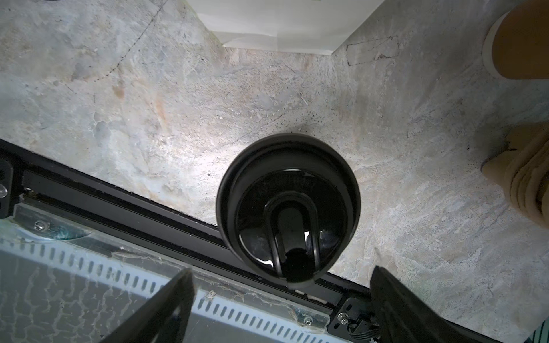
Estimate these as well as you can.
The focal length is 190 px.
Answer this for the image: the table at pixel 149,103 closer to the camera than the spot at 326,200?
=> No.
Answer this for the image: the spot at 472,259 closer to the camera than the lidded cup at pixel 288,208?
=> No.
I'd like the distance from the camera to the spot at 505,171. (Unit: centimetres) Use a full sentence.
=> In camera coordinates, the spot at 505,171 has a depth of 20.5 centimetres.
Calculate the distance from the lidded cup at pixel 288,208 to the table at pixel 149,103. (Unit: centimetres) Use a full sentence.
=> A string stretched from the lidded cup at pixel 288,208 to the table at pixel 149,103 would measure 19.1 centimetres.
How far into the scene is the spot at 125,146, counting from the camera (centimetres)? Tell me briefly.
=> The spot at 125,146 sits 21.0 centimetres from the camera.
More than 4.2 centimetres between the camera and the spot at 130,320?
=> Yes.
